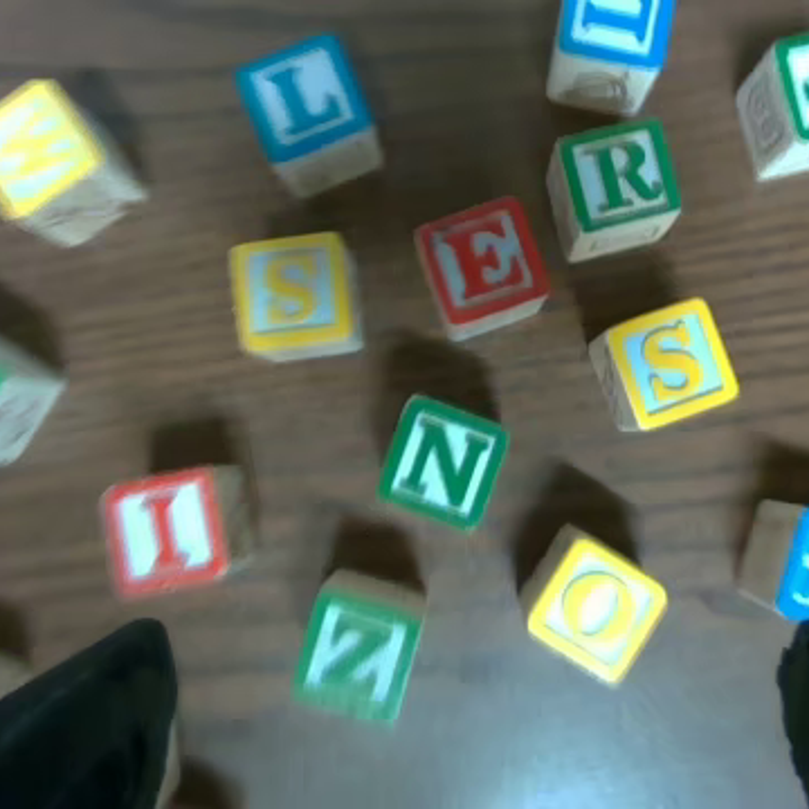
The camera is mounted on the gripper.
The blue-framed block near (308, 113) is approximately 3.1 cm in width.
